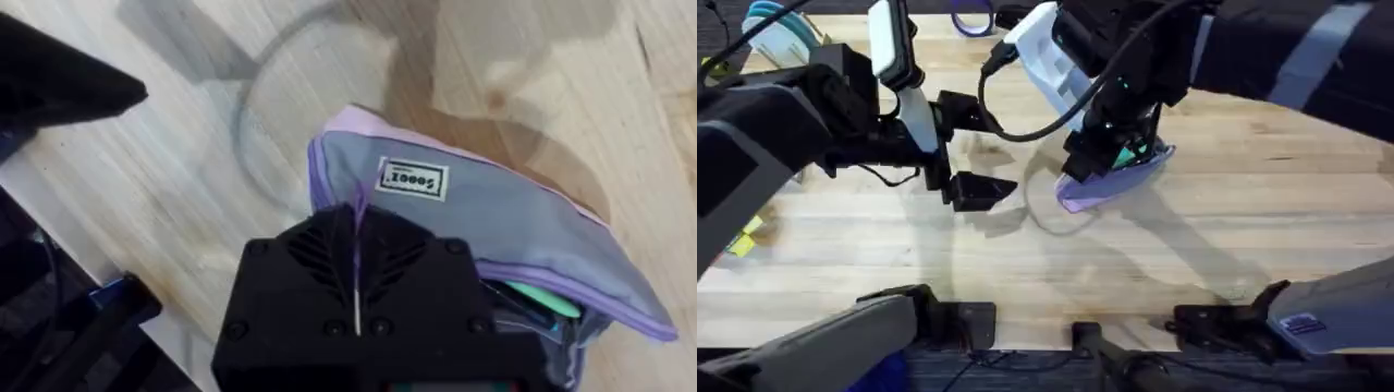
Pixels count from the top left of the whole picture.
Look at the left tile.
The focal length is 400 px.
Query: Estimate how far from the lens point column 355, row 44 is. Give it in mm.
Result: approx. 249 mm
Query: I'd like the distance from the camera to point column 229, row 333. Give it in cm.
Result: approx. 12.9 cm
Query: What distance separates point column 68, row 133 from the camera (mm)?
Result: approx. 297 mm
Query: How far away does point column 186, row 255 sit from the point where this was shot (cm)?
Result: approx. 33.2 cm
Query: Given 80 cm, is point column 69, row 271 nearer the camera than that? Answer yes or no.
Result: yes
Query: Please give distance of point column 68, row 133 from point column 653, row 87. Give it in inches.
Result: approx. 15.7 in
